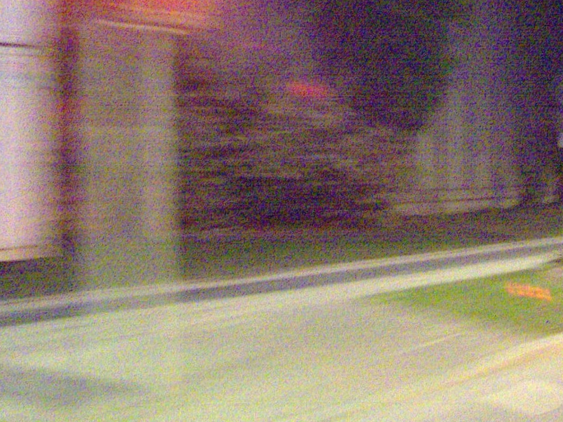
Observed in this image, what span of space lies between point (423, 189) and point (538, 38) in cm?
789

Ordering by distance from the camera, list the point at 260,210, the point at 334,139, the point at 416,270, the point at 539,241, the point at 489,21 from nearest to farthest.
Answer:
the point at 416,270, the point at 539,241, the point at 260,210, the point at 334,139, the point at 489,21

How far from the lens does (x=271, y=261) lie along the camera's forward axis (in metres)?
10.0

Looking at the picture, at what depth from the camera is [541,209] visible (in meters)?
20.3

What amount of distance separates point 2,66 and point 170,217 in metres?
5.12

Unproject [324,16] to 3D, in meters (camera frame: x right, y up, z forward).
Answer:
(1.02, 4.42, 15.83)

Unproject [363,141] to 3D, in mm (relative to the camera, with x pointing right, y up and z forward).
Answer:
(1757, 1409, 14316)

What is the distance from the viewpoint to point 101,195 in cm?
1439

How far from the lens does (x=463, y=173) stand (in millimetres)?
19694

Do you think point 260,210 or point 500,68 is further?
point 500,68

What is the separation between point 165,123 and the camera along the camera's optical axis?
12856mm

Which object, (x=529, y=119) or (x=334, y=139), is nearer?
(x=334, y=139)

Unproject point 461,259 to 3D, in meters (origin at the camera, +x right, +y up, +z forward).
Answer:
(2.82, -0.75, 10.48)

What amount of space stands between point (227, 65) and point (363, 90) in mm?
3791

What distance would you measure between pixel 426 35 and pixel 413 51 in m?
0.46

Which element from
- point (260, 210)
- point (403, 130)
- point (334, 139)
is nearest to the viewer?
point (260, 210)

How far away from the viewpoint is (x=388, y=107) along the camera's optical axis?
15.4 meters

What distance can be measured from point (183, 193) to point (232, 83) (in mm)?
2272

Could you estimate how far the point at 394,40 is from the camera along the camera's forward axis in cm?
1508

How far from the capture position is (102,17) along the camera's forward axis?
14.2 m

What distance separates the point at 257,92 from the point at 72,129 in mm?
3459

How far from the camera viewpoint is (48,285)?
860 cm

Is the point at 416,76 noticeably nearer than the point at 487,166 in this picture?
Yes
